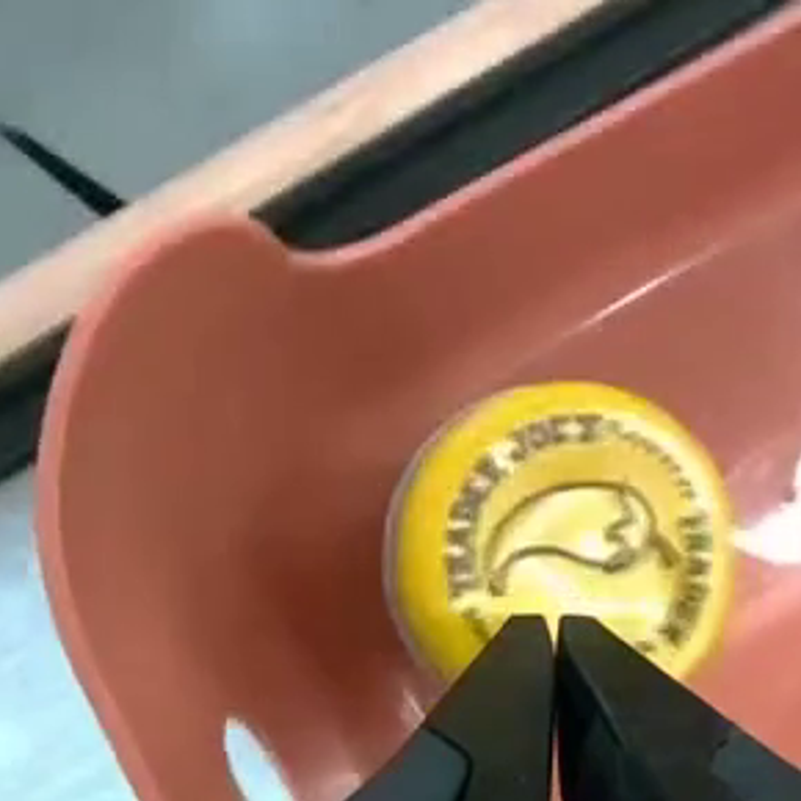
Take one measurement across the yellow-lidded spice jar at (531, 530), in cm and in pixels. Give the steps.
Real span ≈ 5.7 cm
Edges: (387, 534), (732, 526)
Span in the image = sqrt((732 - 387)^2 + (534 - 526)^2) = 345 px
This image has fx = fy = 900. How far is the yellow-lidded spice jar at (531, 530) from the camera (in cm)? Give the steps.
Depth = focal length * real span / span in the image = 900 * 5.7 / 345 = 14.9 cm
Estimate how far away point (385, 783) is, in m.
0.064
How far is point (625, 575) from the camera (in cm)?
14.3
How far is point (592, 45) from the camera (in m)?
0.234
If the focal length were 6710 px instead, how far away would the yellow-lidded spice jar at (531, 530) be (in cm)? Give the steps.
Depth = focal length * real span / span in the image = 6710 * 5.7 / 345 = 110.9 cm
